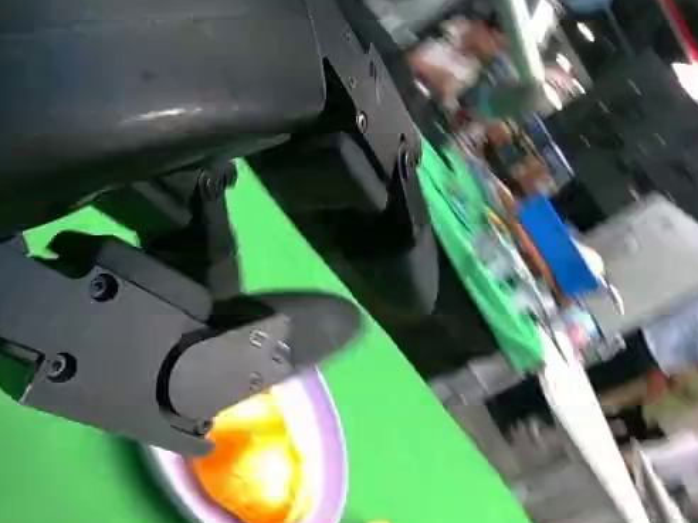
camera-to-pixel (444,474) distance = 2.1 feet
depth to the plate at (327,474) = 1.3 feet
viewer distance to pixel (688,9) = 16.3 feet
